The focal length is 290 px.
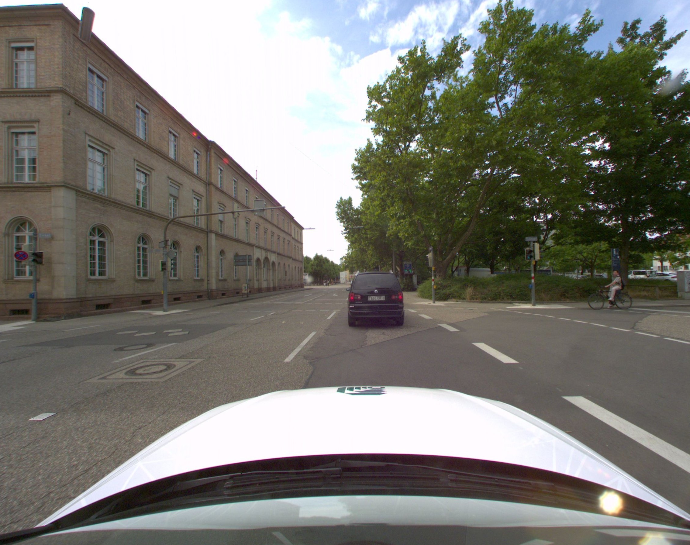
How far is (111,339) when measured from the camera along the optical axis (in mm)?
8392

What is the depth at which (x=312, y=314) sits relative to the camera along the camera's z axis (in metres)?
13.3

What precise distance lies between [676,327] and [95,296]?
73.9 ft

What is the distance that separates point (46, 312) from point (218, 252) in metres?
14.2

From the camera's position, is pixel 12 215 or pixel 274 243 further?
pixel 274 243

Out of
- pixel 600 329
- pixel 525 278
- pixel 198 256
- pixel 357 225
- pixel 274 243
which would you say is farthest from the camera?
pixel 274 243

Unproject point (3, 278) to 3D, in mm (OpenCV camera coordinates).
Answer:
(-15198, 287, 13819)

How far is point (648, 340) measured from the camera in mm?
6222

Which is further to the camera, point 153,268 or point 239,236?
point 239,236

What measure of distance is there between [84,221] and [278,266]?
1321 inches

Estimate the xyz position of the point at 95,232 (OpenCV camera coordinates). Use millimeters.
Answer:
(-12667, -2026, 15635)

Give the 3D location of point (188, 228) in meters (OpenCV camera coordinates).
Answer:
(-12.00, -3.35, 23.21)

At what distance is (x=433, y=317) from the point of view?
11128 millimetres

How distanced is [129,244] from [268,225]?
2559cm

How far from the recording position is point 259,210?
17.0 meters

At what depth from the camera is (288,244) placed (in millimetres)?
54822

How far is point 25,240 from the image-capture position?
1436 centimetres

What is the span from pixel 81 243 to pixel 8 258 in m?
2.76

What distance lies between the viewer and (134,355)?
619cm

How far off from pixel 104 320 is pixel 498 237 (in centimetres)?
2531

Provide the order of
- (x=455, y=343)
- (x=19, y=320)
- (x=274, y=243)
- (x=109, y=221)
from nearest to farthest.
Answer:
(x=455, y=343), (x=19, y=320), (x=109, y=221), (x=274, y=243)

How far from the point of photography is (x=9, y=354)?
6.81 metres

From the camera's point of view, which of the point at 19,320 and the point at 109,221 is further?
the point at 109,221
